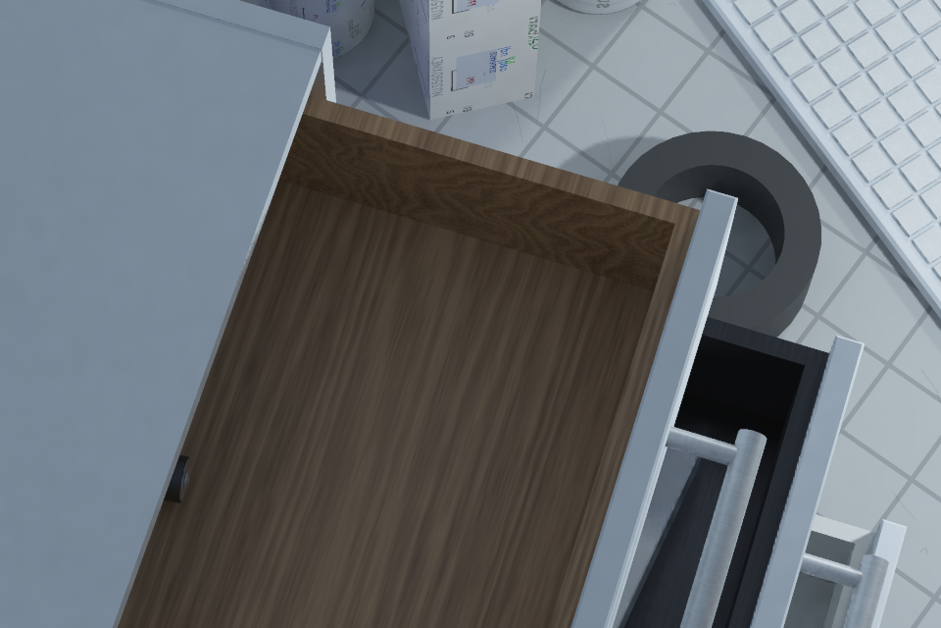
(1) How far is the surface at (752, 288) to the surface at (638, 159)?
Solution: Roughly 10 cm.
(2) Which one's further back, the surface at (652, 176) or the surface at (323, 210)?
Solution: The surface at (652, 176).
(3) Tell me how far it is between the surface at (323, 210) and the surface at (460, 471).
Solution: Roughly 12 cm.
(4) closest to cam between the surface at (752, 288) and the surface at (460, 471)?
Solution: The surface at (460, 471).
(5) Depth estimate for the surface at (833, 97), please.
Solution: Roughly 173 cm.
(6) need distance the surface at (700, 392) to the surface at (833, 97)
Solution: Roughly 45 cm.
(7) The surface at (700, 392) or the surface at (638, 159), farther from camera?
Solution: The surface at (638, 159).
